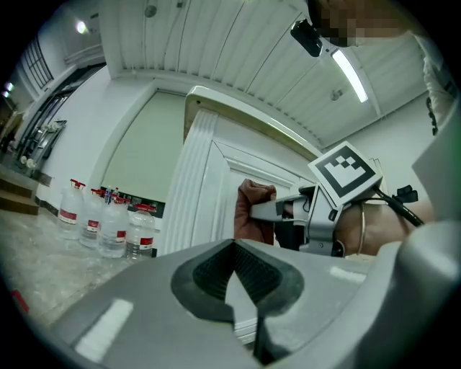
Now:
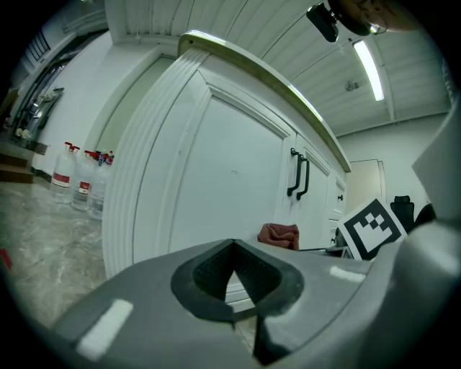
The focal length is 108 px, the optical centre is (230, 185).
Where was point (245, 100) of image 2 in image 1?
[257, 165]
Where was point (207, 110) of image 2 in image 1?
[229, 185]
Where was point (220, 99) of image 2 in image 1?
[237, 171]
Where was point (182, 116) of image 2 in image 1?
[211, 198]
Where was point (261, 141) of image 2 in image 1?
hidden
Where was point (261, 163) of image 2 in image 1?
hidden
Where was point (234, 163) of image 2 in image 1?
hidden
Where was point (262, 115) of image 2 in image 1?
[272, 175]
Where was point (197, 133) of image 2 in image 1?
[226, 211]
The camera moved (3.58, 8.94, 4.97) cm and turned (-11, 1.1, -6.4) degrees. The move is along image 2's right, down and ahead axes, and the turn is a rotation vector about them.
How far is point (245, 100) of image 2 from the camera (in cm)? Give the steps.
In image 1: (257, 165)
Lens distortion: too large to triangulate
Estimated depth ~ 19.3 cm
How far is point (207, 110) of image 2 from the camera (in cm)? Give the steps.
In image 1: (229, 185)
Lens distortion: too large to triangulate
Estimated depth ~ 16.4 cm
